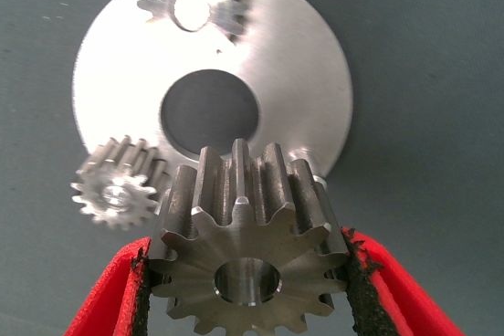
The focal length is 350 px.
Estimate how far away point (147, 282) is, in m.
0.080
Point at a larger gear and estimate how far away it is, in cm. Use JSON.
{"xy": [246, 251], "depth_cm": 8.0}
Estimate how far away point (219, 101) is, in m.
0.176
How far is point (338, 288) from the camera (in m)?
0.085
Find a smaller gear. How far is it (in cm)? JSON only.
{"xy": [121, 177], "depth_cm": 16.3}
